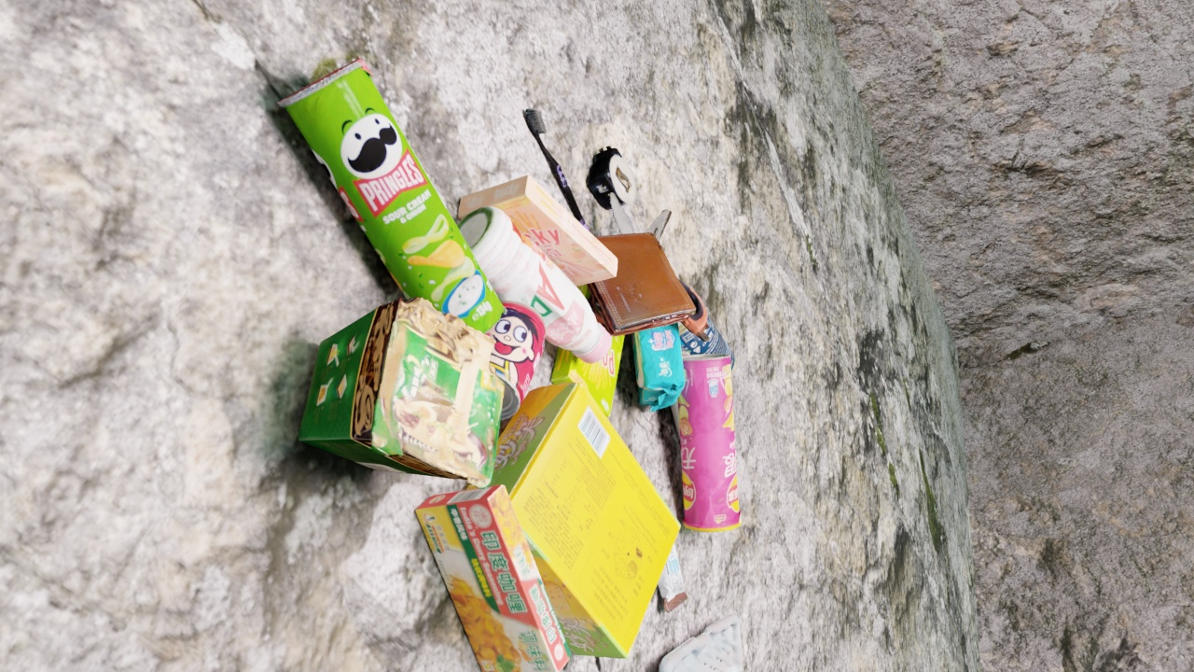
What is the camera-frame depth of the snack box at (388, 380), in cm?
61.8
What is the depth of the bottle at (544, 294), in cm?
82.5
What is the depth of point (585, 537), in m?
0.754
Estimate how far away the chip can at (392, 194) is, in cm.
69.1
